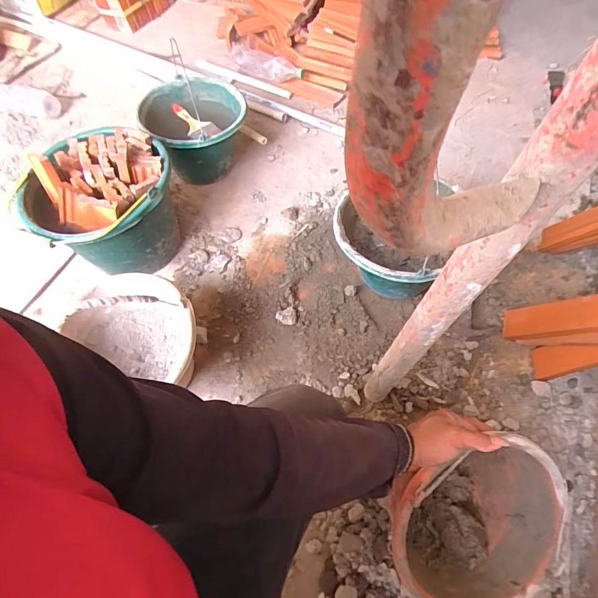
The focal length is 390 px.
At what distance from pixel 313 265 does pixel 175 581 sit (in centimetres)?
71.1

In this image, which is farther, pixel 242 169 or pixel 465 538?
pixel 242 169

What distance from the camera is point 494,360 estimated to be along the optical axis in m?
0.789

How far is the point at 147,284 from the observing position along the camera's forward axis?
0.711 metres

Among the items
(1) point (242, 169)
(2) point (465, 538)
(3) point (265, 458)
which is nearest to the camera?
(3) point (265, 458)

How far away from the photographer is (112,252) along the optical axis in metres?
0.783

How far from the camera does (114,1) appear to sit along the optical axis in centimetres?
138.2

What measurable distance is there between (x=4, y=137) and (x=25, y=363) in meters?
1.332

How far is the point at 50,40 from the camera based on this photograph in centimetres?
143.1

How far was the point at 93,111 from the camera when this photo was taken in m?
1.270

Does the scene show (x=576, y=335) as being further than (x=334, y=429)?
Yes

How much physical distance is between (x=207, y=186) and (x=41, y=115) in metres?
0.625

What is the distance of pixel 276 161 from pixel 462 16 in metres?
1.119

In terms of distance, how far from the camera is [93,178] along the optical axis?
763mm

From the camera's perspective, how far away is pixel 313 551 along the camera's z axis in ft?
2.055

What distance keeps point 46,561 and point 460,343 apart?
0.763 metres

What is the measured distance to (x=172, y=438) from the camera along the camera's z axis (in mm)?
315

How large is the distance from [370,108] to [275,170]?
1.071 meters

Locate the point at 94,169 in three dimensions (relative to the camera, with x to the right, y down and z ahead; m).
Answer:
(-0.409, -0.259, 0.772)

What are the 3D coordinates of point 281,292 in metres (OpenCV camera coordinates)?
(-0.040, -0.014, 0.881)

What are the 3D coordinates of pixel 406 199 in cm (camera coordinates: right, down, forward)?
(3.1, -2.8, 11.0)

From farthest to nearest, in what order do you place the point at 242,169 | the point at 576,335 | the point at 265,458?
the point at 242,169 > the point at 576,335 > the point at 265,458

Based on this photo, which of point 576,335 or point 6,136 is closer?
point 576,335
